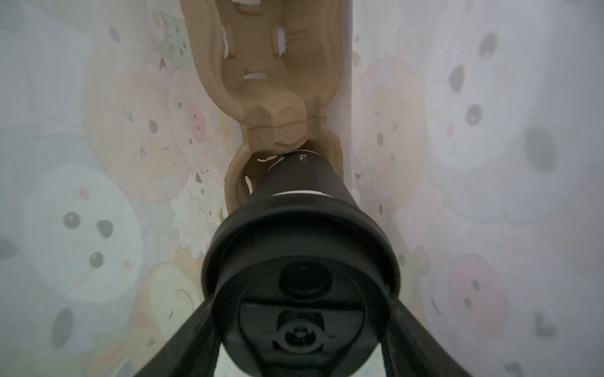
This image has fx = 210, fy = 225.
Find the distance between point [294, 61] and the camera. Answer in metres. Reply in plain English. Point [294, 61] appears at a camera distance of 0.15 metres.
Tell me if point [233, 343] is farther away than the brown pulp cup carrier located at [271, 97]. no
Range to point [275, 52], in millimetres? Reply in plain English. Measured from the camera, point [275, 52] is 145 millimetres away.
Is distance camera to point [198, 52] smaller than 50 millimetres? no
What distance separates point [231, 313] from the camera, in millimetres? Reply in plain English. From the lens, point [231, 313] is about 66 millimetres away.
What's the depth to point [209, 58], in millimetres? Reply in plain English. Point [209, 58] is at a depth of 121 millimetres.
